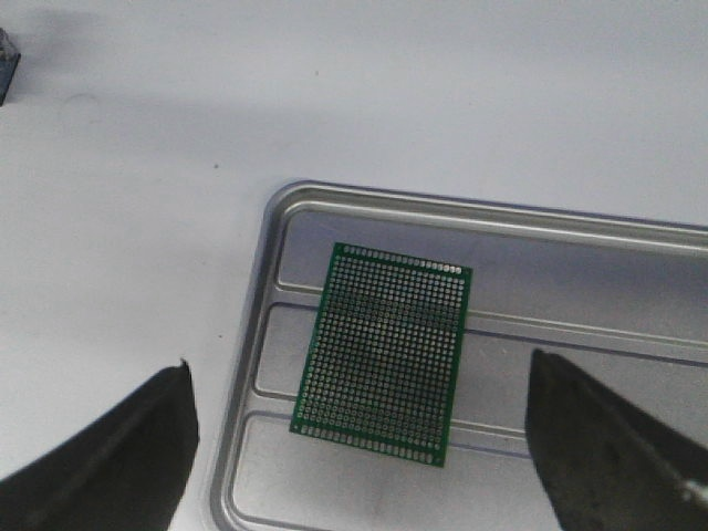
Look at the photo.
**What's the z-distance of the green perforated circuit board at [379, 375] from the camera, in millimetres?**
219 mm.

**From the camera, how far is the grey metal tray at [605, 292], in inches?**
9.0 in.

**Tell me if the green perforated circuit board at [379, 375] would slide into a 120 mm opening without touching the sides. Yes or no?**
Yes.

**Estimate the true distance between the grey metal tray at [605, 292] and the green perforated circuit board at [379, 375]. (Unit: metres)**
0.100 m.

